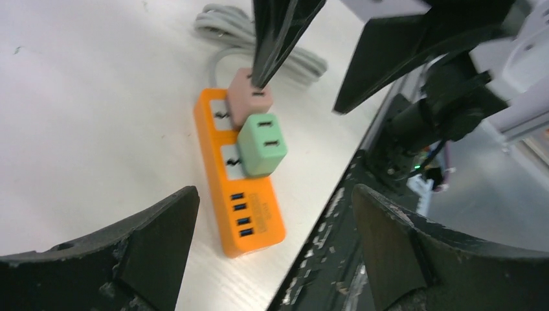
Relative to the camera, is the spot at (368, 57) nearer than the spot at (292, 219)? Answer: yes
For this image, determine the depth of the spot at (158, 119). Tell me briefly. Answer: About 10.6 inches.
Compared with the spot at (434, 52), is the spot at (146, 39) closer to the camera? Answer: no
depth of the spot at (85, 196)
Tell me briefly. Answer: I'd say 8.4 inches.
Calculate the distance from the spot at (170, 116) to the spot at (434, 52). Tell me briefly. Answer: About 9.1 inches apart.
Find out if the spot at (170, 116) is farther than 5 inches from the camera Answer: yes
